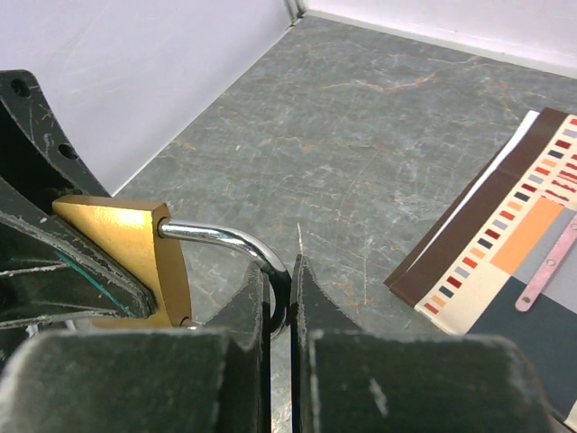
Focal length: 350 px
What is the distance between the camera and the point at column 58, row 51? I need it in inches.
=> 21.9 inches
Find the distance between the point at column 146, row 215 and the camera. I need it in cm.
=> 12.9 centimetres
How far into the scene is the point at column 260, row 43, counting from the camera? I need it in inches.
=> 31.0 inches
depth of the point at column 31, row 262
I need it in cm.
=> 14.3 centimetres
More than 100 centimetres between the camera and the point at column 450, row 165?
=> No
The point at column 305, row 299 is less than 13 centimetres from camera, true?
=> Yes
